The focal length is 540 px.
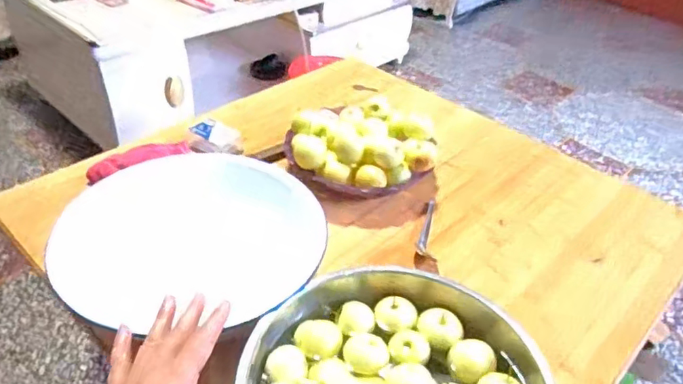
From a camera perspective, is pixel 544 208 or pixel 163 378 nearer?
pixel 163 378

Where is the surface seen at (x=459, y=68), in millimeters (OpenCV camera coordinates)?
(557, -574, 2577)

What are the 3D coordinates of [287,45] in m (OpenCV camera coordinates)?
(-0.207, -0.562, 2.128)

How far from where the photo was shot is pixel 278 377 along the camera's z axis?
49.8cm

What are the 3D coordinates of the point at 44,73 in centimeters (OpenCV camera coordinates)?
(-110.4, -43.6, 203.5)

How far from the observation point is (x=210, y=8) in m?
1.682

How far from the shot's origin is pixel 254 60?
6.757ft

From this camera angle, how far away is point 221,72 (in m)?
1.966

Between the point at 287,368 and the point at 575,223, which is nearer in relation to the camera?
the point at 287,368

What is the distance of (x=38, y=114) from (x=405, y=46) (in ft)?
5.081

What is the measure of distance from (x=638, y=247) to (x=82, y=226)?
29.11 inches

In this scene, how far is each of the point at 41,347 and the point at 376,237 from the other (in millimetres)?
923

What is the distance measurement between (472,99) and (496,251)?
66.72 inches

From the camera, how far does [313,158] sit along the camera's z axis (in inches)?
30.56

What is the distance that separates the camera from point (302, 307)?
1.805 feet

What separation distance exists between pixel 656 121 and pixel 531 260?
187.7 cm

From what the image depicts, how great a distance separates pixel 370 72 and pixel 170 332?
805mm

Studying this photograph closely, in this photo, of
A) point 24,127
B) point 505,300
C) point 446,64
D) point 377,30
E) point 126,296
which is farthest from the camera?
point 446,64

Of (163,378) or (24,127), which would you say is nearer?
(163,378)

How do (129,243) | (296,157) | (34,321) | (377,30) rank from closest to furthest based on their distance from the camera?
(129,243), (296,157), (34,321), (377,30)

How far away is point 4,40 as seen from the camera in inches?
88.43

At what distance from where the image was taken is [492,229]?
0.787 meters

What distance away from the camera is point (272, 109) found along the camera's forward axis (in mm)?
1050
